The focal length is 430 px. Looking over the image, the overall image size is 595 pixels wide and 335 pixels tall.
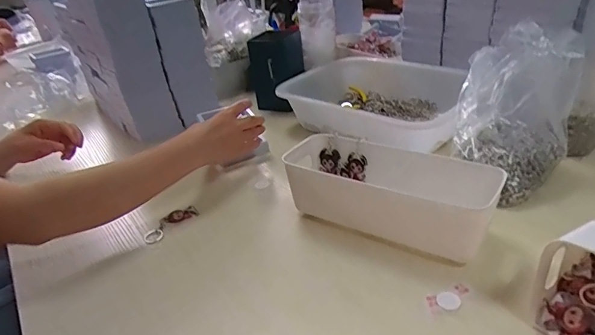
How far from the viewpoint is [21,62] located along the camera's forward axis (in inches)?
51.21

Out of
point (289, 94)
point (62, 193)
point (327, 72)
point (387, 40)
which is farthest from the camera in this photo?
point (387, 40)

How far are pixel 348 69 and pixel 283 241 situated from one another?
0.433m

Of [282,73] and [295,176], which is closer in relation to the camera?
[295,176]

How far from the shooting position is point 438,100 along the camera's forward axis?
31.79 inches

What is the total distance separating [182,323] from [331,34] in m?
0.616

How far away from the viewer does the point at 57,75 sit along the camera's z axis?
1.071m

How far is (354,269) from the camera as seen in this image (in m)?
0.523

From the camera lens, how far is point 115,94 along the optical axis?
0.862m

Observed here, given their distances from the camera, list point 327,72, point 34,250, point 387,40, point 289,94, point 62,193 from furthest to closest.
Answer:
point 387,40
point 327,72
point 289,94
point 34,250
point 62,193

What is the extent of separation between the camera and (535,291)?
1.279 ft

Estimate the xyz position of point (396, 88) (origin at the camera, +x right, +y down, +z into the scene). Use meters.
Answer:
(0.195, -0.154, 0.843)

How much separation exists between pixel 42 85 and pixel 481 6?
3.411 ft

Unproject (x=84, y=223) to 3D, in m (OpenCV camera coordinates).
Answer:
(-0.263, 0.070, 0.530)

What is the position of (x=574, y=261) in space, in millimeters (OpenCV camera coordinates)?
(264, 89, 409)

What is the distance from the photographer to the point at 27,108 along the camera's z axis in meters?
1.034

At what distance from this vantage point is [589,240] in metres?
0.362

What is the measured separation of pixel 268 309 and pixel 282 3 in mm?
750

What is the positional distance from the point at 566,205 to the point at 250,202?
0.418 m

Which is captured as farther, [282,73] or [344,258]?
[282,73]

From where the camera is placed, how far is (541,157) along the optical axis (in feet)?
1.767

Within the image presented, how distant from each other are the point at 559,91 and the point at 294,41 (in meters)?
0.487
